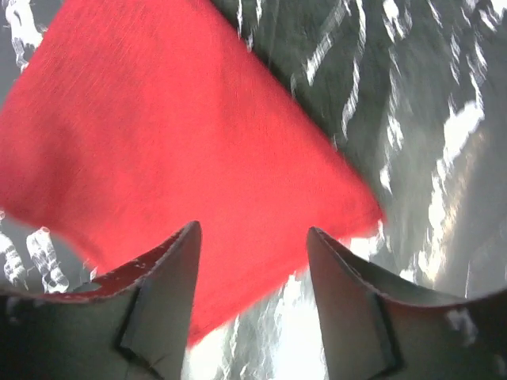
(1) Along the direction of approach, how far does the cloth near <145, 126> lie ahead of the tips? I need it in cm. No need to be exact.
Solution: about 12 centimetres
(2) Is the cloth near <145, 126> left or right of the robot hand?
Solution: left
